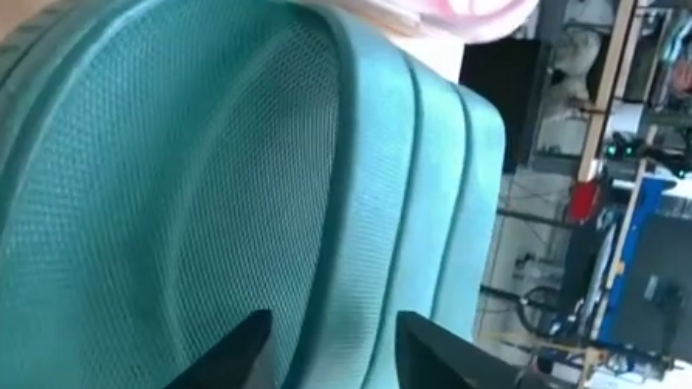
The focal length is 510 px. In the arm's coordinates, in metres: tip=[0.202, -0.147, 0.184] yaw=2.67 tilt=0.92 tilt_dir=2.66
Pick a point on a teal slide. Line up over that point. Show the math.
Teal slide: pixel (163, 200)
Where the gripper would land: (348, 330)
Offset right in the picture ≈ -0.019 m
Offset up in the picture ≈ 0.028 m
Picture right, in the arm's axes = (cos(yaw), sin(yaw)) = (cos(2.67), sin(2.67)) = (-0.891, 0.454)
Picture up, in the arm's axes = (-sin(yaw), cos(yaw)) = (-0.454, -0.891)
Move = offset right × picture right + offset up × picture up = -0.019 × (-0.891, 0.454) + 0.028 × (-0.454, -0.891) = (0.004, -0.034) m
Target = tip + move = (0.202, -0.147) + (0.004, -0.034) = (0.206, -0.181) m
Distance to move = √(0.004² + (-0.034)²) = 0.034 m
Lined up to begin with (within 0.02 m)? 0.034 ≥ 0.02, so no
